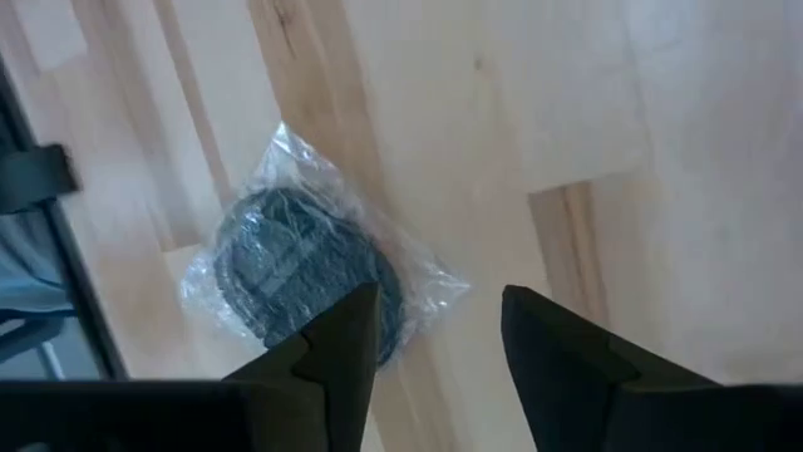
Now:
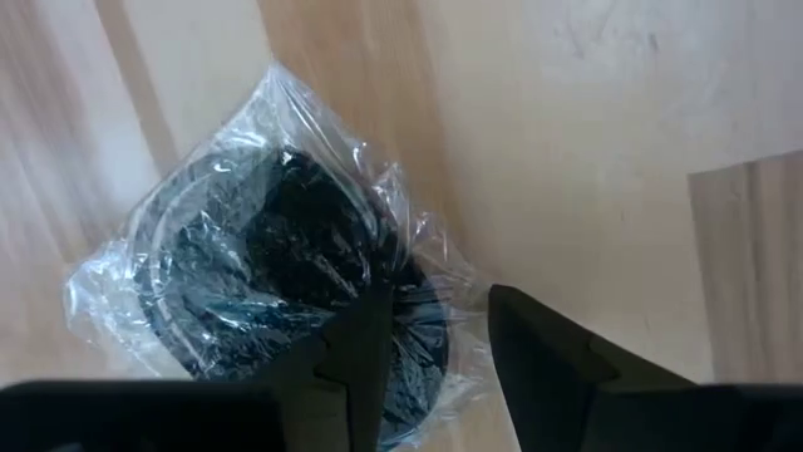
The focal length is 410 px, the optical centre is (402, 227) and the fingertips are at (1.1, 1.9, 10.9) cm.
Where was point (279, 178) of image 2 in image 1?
[293, 210]
